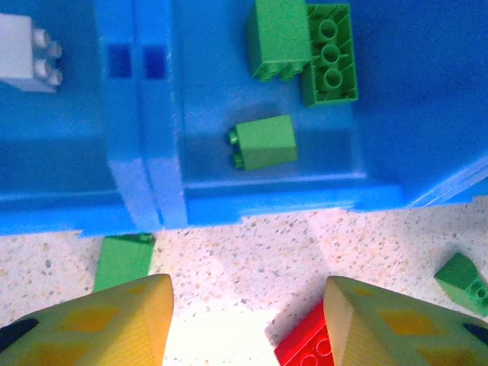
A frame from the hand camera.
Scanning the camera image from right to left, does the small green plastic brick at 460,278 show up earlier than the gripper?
yes
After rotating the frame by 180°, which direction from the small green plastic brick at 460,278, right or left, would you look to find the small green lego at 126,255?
right
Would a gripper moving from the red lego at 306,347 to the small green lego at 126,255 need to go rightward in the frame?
no
